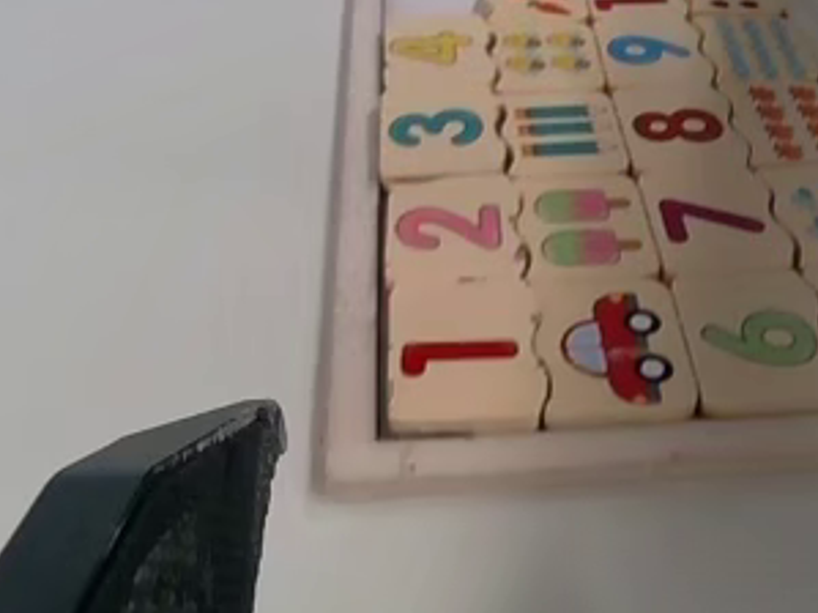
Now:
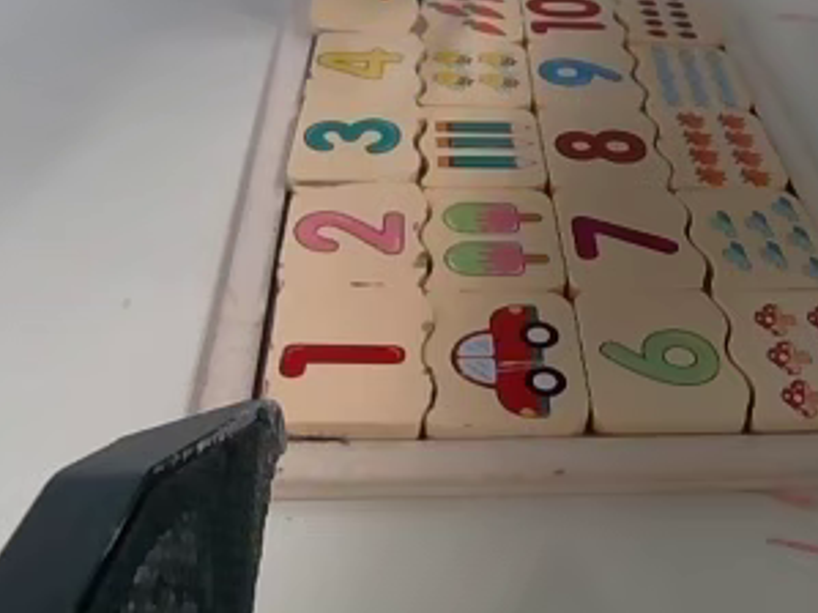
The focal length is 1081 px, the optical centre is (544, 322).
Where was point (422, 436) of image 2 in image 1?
[541, 428]
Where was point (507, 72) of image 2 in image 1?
[577, 53]
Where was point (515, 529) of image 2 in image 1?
[639, 514]
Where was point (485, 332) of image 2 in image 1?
[590, 322]
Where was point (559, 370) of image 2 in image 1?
[664, 357]
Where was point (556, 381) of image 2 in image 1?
[663, 368]
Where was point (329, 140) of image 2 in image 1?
[414, 134]
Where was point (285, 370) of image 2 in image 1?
[407, 369]
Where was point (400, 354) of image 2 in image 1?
[513, 348]
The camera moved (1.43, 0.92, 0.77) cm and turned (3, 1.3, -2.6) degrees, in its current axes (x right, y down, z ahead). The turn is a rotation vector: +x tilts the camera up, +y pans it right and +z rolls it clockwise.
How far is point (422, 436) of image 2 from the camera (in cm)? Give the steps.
In image 1: (541, 428)
Lens distortion: small
Without the rotation = (541, 428) rotated by (-3, -1.3, 2.6) degrees = (510, 485)
Disparity in x = 510 - 422 = 88 px
Pixels from centre = 510 - 544 = -34 px
Depth = (focal length * move right - pixels from centre * move ahead) / disparity = (1081 * 1.43 - (-34) * 0.77) / 88 = (1545.83 - (-26.18)) / 88 = 1572.01 / 88 = 17.9 cm
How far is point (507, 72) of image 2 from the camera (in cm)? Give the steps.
In image 1: (577, 53)
Lens distortion: small
Without the rotation = (577, 53) rotated by (-3, -1.3, 2.6) degrees = (563, 114)
Disparity in x = 563 - 507 = 56 px
Pixels from centre = 563 - 544 = 19 px
Depth = (focal length * move right - pixels from centre * move ahead) / disparity = (1081 * 1.43 - 19 * 0.77) / 56 = (1545.83 - 14.63) / 56 = 1531.2 / 56 = 27.3 cm
